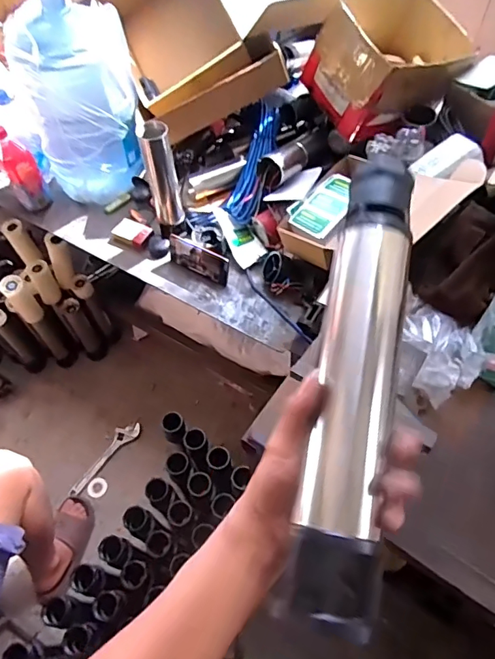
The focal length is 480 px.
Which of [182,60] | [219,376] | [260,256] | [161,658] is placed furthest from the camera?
[219,376]

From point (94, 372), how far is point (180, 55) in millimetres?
1071

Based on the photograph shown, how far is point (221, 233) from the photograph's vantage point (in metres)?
1.138

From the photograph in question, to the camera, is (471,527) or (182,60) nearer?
(471,527)

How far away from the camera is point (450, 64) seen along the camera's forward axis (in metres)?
1.144

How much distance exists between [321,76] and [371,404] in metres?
1.026

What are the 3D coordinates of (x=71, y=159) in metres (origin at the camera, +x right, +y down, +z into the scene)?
(-0.455, -0.440, 1.244)

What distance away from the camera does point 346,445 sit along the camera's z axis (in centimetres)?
33.9

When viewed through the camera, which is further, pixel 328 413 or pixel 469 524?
pixel 469 524

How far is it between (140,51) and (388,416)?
52.60 inches

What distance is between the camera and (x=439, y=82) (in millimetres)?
1146

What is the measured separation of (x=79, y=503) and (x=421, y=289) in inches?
47.22

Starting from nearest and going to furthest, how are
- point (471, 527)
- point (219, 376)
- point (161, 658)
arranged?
1. point (161, 658)
2. point (471, 527)
3. point (219, 376)

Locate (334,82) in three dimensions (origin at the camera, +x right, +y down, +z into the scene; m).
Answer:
(0.201, -0.574, 1.118)

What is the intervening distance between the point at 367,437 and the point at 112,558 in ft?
3.075

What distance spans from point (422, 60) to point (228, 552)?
55.64 inches

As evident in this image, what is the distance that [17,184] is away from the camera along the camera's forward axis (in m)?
1.246

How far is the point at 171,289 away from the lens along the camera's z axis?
113.8 centimetres

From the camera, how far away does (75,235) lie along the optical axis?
4.221 ft

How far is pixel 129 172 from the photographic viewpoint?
130.0 centimetres

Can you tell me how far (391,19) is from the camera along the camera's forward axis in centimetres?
129.3

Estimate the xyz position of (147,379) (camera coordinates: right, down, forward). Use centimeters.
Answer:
(-35.3, 17.7, 170.4)

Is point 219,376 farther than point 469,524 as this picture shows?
Yes
